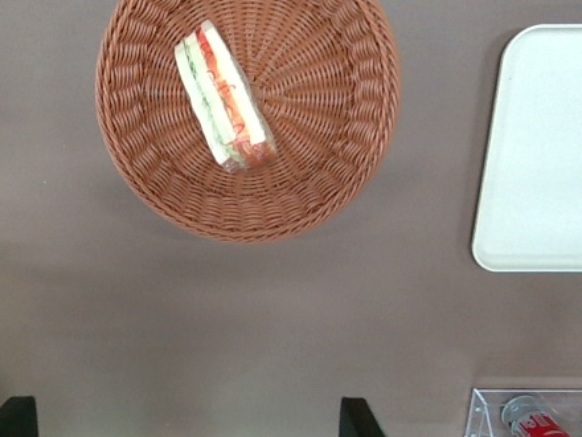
Is the sandwich under 9 cm across?
[A] No [B] Yes
Answer:
B
If the sandwich were picked up and set down at the basket at 320,156, which way would it have moved across the image: left or right?
[A] left [B] right
Answer:
B
in the image, relative to the tray at 572,156, is the sandwich left or right?
[A] right [B] left
Answer:
B
